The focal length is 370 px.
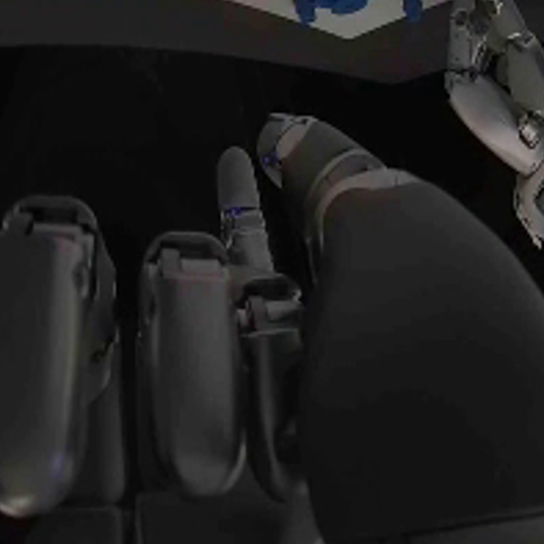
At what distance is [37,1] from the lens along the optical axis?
209 millimetres

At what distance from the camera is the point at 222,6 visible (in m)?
0.299

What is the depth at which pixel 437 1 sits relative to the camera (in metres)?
0.345

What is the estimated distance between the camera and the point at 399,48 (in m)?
0.542
